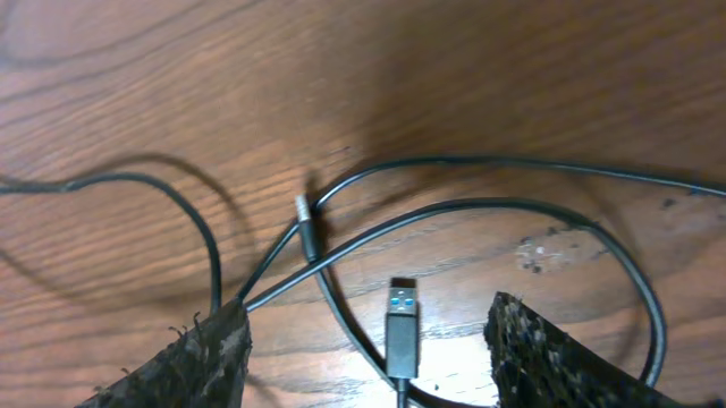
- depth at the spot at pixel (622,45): 0.142 m
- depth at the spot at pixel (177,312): 0.200 m
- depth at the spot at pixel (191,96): 0.193 m
